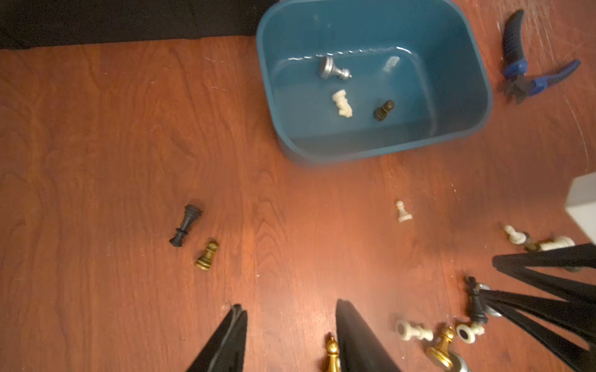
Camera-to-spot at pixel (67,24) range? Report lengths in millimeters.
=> The depth is 213mm.
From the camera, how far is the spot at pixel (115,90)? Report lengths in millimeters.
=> 241mm, roughly.
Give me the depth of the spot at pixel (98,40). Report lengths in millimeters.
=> Roughly 238mm.
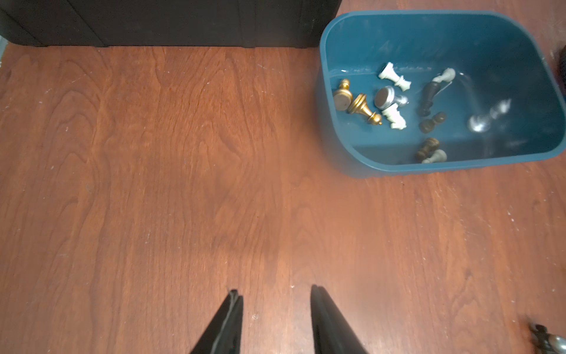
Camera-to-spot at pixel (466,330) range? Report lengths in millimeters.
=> The depth is 209mm.
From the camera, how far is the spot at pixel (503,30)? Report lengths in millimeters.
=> 227mm, roughly.
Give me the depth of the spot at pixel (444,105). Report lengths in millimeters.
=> Roughly 266mm.
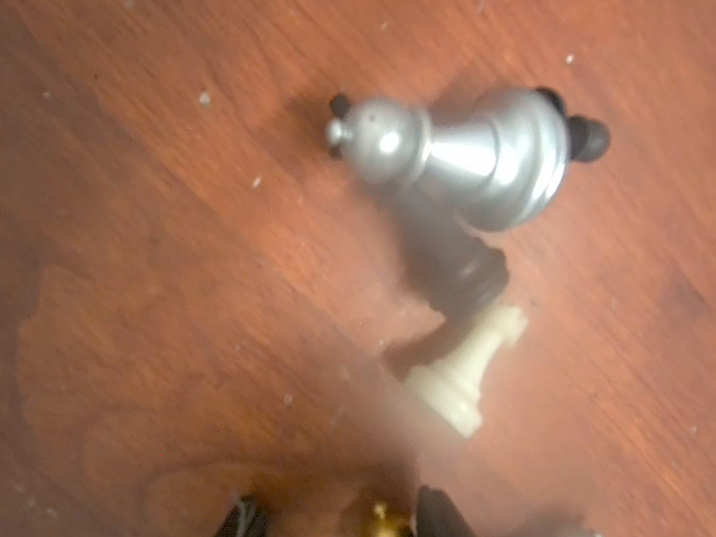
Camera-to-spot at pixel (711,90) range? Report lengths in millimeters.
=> The depth is 103mm.
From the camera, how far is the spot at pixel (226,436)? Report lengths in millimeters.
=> 97mm, roughly.
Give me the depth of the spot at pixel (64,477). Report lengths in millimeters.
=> Roughly 94mm.
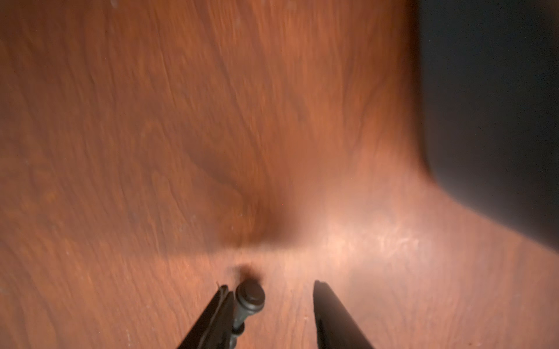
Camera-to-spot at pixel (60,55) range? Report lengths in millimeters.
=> The depth is 95mm.
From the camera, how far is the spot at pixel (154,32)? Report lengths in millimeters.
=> 94mm, roughly.
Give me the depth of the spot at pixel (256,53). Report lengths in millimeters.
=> Roughly 96mm.
